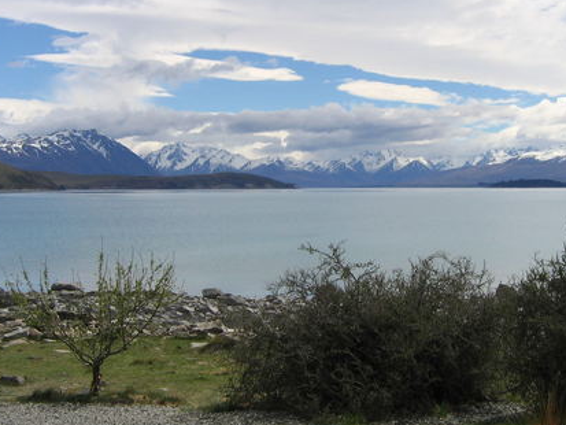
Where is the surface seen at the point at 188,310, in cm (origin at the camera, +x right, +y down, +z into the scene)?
(-425, 444, 3782)

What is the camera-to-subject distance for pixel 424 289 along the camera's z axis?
18612 millimetres

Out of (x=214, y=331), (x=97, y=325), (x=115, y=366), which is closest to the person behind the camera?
(x=97, y=325)

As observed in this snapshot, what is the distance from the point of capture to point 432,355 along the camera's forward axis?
57.7ft

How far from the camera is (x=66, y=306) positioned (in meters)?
36.0

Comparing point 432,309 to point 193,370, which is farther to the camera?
point 193,370

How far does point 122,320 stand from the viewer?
20.3 meters

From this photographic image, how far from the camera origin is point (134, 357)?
2729cm

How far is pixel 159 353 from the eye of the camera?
93.5ft

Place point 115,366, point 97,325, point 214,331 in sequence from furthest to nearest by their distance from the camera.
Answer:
point 214,331
point 115,366
point 97,325

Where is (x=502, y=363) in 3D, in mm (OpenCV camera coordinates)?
(4671, 3230, 17425)

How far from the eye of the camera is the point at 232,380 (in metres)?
18.8

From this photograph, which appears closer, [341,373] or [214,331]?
[341,373]

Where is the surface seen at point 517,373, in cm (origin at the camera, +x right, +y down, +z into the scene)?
(491, 338, 1712)

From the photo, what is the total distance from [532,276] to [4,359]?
1660cm

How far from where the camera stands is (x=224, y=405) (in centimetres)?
1851

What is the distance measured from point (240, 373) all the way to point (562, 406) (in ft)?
24.0

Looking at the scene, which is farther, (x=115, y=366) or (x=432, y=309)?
(x=115, y=366)

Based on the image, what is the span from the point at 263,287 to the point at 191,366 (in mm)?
26112

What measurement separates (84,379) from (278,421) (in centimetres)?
779

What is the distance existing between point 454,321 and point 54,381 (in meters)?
10.9

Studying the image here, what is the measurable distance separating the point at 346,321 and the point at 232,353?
2805 millimetres

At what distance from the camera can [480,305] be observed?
59.6 feet
